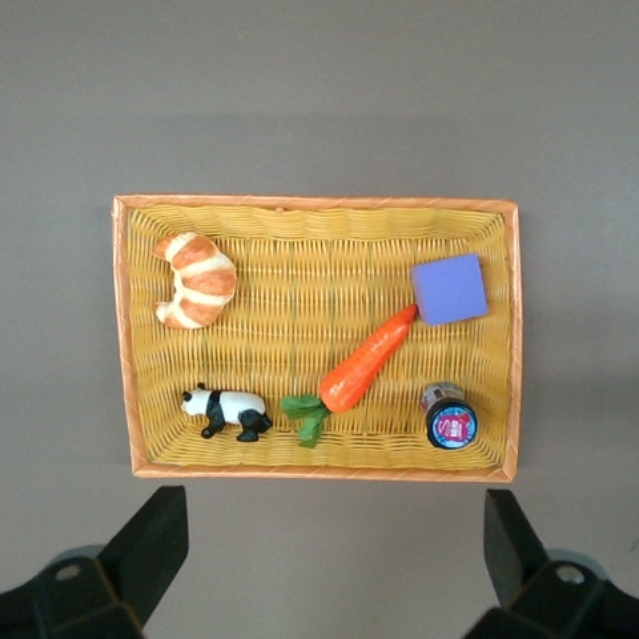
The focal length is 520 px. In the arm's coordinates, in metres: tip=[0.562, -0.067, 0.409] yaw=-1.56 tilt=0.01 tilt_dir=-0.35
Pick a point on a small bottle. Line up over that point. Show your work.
Small bottle: pixel (450, 418)
Spot straight below the gripper: (356, 357)
Error right in the image ≈ 0.088 m
Error up in the image ≈ -0.053 m
Image right, in the arm's axes = (cos(yaw), sin(yaw)) = (cos(-1.56), sin(-1.56)) = (0.011, -1.000)
Image up, in the arm's axes = (-sin(yaw), cos(yaw)) = (1.000, 0.011)
Move = error right · image right + error up · image up = 0.088 · (0.011, -1.000) + (-0.053) · (1.000, 0.011) = (-0.052, -0.089) m
New position = tip + move = (0.562, -0.067) + (-0.052, -0.089) = (0.510, -0.156) m
Length of the move = √((-0.052)² + (-0.089)²) = 0.103 m
Already lined up (within 0.02 m)? 0.103 ≥ 0.02, so no
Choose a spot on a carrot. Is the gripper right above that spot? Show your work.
Carrot: pixel (346, 382)
Spot straight below the gripper: (356, 357)
Error right in the image ≈ -0.011 m
Error up in the image ≈ -0.025 m
Image right, in the arm's axes = (cos(yaw), sin(yaw)) = (cos(-1.56), sin(-1.56)) = (0.011, -1.000)
Image up, in the arm's axes = (-sin(yaw), cos(yaw)) = (1.000, 0.011)
Move = error right · image right + error up · image up = -0.011 · (0.011, -1.000) + (-0.025) · (1.000, 0.011) = (-0.025, 0.011) m
New position = tip + move = (0.562, -0.067) + (-0.025, 0.011) = (0.537, -0.056) m
Length of the move = √((-0.025)² + 0.011²) = 0.027 m
Lined up (within 0.02 m)? 0.027 ≥ 0.02, so no
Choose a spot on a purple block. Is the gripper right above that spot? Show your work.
Purple block: pixel (447, 285)
Spot straight below the gripper: (356, 357)
Error right in the image ≈ 0.091 m
Error up in the image ≈ 0.073 m
Image right, in the arm's axes = (cos(yaw), sin(yaw)) = (cos(-1.56), sin(-1.56)) = (0.011, -1.000)
Image up, in the arm's axes = (-sin(yaw), cos(yaw)) = (1.000, 0.011)
Move = error right · image right + error up · image up = 0.091 · (0.011, -1.000) + 0.073 · (1.000, 0.011) = (0.074, -0.090) m
New position = tip + move = (0.562, -0.067) + (0.074, -0.090) = (0.636, -0.157) m
Length of the move = √(0.074² + (-0.090)²) = 0.117 m
Lined up (within 0.02 m)? 0.117 ≥ 0.02, so no
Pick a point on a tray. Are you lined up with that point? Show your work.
Tray: pixel (324, 262)
Spot straight below the gripper: (356, 357)
Error right in the image ≈ -0.034 m
Error up in the image ≈ 0.100 m
Image right, in the arm's axes = (cos(yaw), sin(yaw)) = (cos(-1.56), sin(-1.56)) = (0.011, -1.000)
Image up, in the arm's axes = (-sin(yaw), cos(yaw)) = (1.000, 0.011)
Move = error right · image right + error up · image up = -0.034 · (0.011, -1.000) + 0.100 · (1.000, 0.011) = (0.100, 0.035) m
New position = tip + move = (0.562, -0.067) + (0.100, 0.035) = (0.662, -0.032) m
Length of the move = √(0.100² + 0.035²) = 0.106 m
Lined up (within 0.02 m)? 0.106 ≥ 0.02, so no
